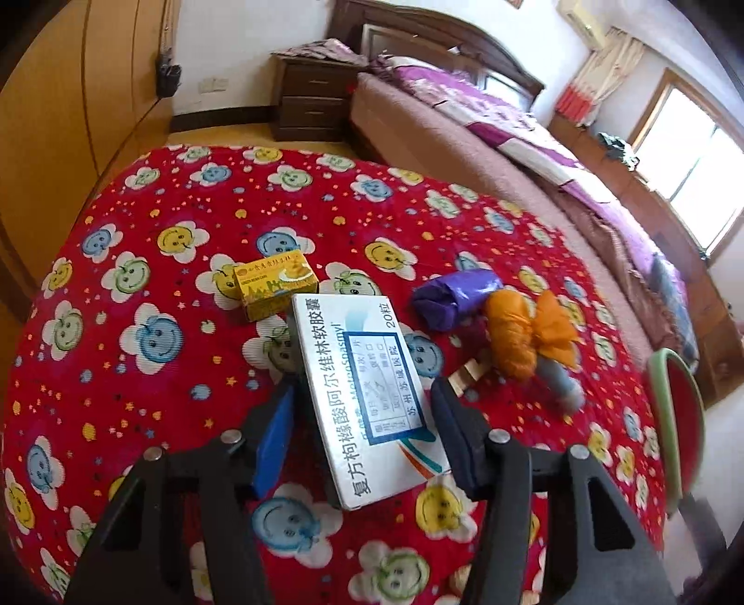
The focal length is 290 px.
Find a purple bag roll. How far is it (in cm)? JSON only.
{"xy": [453, 297], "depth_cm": 15.6}
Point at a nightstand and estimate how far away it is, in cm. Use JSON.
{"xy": [314, 91], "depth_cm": 118.9}
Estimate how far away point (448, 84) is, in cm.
122.0
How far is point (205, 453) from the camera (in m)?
0.063
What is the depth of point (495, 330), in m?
0.150
